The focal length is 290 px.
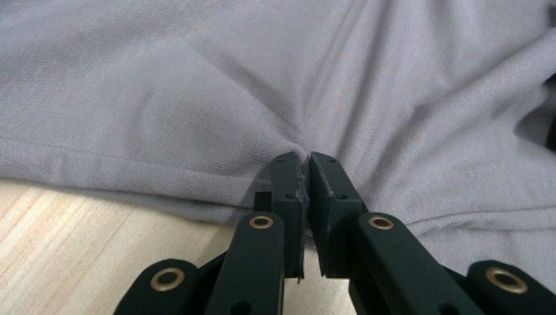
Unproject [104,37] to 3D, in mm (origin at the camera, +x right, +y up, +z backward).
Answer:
(-63, 43, -101)

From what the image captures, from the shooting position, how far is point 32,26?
0.10 meters

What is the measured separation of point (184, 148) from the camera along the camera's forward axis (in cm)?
9.6

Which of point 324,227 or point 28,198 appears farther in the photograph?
point 28,198

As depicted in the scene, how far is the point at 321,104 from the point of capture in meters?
0.11

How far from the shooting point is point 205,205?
9.2 centimetres

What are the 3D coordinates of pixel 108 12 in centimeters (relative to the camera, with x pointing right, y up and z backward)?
(-6.1, 5.2, -10.2)

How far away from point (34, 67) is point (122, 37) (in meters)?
0.03

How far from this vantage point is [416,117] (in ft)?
0.39

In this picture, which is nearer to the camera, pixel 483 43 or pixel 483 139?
pixel 483 139

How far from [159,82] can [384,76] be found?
0.300 feet

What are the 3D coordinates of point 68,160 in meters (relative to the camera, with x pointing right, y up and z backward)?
(-0.066, -0.001, -0.089)

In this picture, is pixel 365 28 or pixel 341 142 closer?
pixel 341 142

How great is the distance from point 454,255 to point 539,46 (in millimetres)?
116

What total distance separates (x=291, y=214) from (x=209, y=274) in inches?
0.99

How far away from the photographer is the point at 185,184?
9.2 centimetres

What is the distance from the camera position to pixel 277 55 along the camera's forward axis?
0.382ft

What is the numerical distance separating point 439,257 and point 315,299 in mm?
45

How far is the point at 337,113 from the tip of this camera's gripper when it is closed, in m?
0.02

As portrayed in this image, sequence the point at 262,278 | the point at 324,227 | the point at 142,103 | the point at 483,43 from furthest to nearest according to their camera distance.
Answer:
the point at 483,43 > the point at 142,103 > the point at 324,227 > the point at 262,278

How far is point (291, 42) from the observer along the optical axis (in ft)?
0.40

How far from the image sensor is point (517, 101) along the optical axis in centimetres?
12.9

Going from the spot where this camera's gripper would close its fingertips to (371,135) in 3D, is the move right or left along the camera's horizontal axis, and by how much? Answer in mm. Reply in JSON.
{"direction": "right", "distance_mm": 31}

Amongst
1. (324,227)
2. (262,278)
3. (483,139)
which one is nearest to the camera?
(262,278)

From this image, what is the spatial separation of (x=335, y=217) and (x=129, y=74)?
0.09 m

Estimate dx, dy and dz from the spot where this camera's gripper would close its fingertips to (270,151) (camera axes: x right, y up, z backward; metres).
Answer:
(-0.007, -0.003, 0.009)

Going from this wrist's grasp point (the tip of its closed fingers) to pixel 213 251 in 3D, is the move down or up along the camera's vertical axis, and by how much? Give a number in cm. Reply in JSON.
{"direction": "down", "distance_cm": 3.4}
